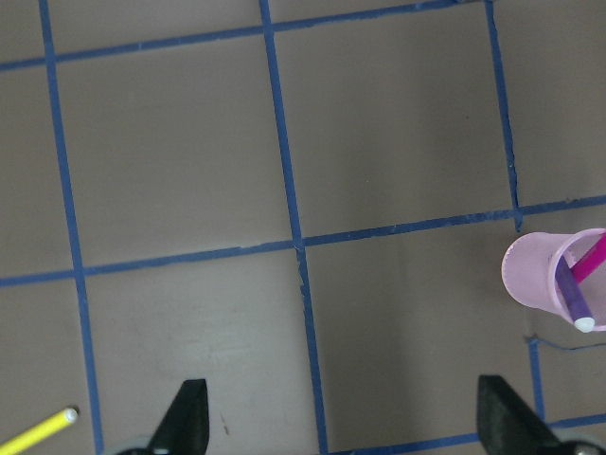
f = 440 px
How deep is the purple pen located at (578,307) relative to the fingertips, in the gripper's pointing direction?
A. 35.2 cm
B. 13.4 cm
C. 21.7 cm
C. 21.7 cm

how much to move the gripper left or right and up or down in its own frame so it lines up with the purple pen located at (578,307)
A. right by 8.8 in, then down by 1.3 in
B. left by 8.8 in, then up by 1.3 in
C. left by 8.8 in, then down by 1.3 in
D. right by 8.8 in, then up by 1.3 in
A. right by 8.8 in, then down by 1.3 in

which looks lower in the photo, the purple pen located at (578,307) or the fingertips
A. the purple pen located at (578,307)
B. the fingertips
B. the fingertips

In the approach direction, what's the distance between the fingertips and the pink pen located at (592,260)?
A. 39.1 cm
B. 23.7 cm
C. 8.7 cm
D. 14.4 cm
B. 23.7 cm

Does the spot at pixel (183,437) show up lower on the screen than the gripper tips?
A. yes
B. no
A. yes

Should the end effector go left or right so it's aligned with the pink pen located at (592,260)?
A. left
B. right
B. right

